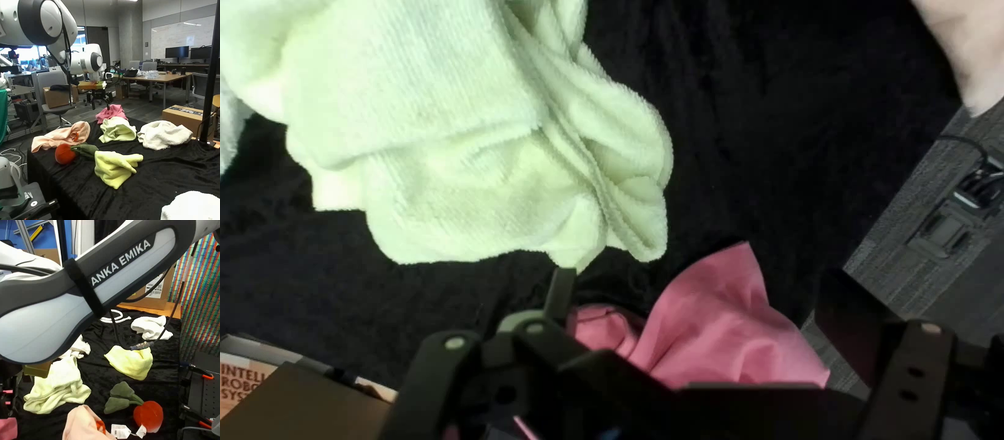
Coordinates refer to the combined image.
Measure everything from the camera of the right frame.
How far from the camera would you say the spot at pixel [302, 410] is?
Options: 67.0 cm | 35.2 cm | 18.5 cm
67.0 cm
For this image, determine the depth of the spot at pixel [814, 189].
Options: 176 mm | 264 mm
264 mm
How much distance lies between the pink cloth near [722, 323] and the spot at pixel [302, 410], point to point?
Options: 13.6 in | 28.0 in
28.0 in
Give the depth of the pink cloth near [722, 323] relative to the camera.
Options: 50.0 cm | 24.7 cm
24.7 cm
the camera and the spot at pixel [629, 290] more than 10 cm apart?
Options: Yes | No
Yes
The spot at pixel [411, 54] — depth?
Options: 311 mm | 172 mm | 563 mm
172 mm
